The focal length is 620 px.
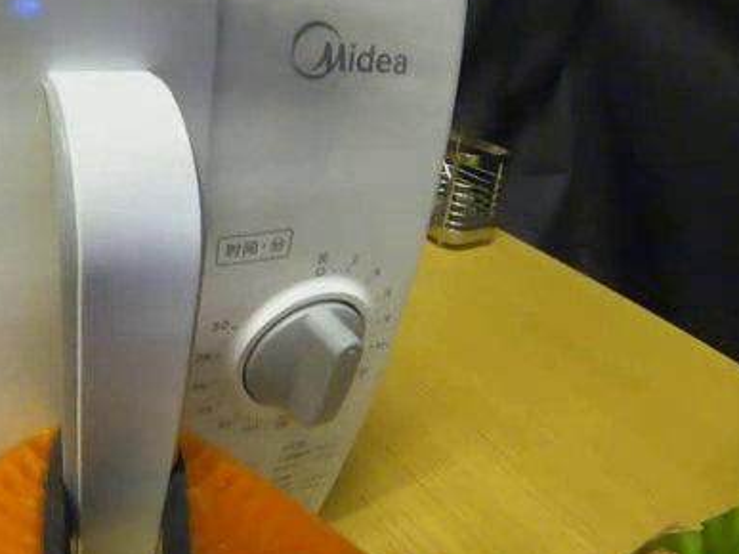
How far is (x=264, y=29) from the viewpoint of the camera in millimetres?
104

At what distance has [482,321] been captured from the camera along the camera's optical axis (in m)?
0.457

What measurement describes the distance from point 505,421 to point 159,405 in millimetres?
281

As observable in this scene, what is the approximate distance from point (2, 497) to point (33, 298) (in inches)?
1.80

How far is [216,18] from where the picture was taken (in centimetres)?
9.7

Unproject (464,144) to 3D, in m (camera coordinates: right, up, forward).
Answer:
(0.098, 0.137, 0.581)

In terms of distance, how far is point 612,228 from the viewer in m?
0.940

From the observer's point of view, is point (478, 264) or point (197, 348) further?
point (478, 264)

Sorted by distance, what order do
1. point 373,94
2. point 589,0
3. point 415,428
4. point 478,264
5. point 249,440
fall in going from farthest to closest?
point 589,0 > point 478,264 > point 415,428 > point 249,440 > point 373,94

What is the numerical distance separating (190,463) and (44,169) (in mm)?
77

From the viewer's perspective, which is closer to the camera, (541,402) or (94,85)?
(94,85)

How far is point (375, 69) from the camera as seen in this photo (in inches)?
4.95

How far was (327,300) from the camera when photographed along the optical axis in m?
0.146

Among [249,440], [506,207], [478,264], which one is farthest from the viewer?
[506,207]

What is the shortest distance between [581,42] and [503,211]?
0.989ft

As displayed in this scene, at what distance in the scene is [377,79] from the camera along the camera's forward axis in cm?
12.7

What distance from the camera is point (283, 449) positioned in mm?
174

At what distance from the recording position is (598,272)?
3.219 ft

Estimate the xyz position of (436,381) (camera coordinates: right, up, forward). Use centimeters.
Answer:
(4.4, -7.1, 37.1)

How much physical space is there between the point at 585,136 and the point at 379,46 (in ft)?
2.791

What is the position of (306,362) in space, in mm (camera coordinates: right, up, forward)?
(-14, -23, 145)

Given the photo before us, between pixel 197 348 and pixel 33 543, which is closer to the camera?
pixel 33 543
